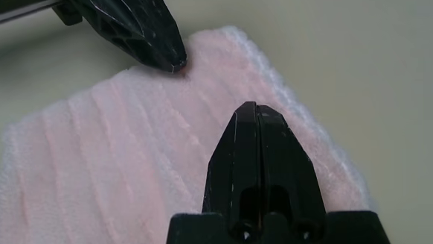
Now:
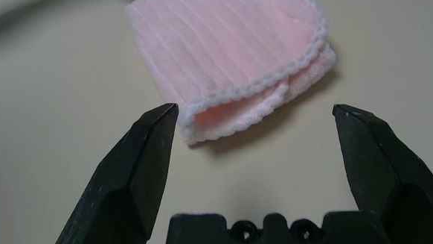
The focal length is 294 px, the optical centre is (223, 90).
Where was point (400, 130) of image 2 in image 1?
out of view
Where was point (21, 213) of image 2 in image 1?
out of view
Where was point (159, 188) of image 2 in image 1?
on the gripper
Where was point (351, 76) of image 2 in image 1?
out of view
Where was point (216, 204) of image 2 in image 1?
out of view
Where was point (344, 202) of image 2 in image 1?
out of view
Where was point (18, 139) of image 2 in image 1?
out of view
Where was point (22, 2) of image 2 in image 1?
out of view
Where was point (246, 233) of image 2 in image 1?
on the gripper
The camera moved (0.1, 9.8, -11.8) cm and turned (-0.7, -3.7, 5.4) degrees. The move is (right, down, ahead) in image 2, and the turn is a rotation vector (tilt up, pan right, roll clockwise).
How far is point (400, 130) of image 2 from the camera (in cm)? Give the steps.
In image 1: out of view, so can't triangulate
Depth by eye ≈ 19.5 cm
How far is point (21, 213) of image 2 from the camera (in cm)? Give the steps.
In image 1: out of view, so can't triangulate
Depth by eye ≈ 18.7 cm
